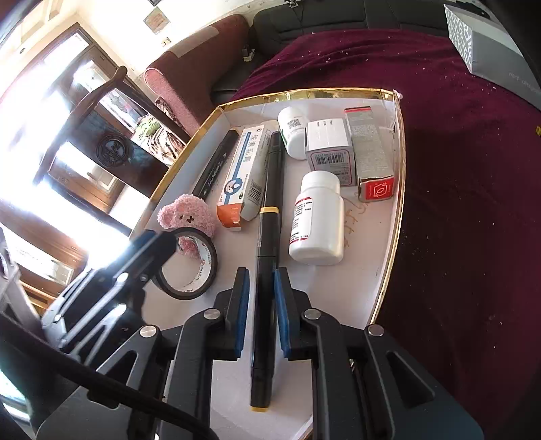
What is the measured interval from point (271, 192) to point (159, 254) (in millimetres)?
98

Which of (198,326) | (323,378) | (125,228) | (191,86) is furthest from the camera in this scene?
(191,86)

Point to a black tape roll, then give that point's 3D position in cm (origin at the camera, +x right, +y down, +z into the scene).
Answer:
(189, 267), at (-6.7, 4.4, 18.9)

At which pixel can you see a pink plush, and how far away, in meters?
(186, 213), 0.179 meters

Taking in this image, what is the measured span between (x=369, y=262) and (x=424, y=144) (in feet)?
0.428

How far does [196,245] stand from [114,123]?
3017mm

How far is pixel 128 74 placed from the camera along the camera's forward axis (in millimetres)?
2005

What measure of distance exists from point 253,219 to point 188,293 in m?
0.084

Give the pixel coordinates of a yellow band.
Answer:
[269,210]

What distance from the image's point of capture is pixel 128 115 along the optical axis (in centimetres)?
225.4

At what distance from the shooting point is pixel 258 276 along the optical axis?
12.9cm

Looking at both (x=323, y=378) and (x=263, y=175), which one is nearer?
(x=323, y=378)

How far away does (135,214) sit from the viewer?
5.813 ft

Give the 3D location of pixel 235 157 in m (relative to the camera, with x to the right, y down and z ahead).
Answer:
(-0.025, -0.067, 0.209)

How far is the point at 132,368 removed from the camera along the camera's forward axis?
50 mm

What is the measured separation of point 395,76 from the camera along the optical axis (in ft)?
0.642

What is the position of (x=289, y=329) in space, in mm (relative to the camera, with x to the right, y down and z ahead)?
(11, 41, 71)

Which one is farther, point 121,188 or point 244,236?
point 121,188

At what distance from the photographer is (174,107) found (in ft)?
3.538

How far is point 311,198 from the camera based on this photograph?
13.0 centimetres
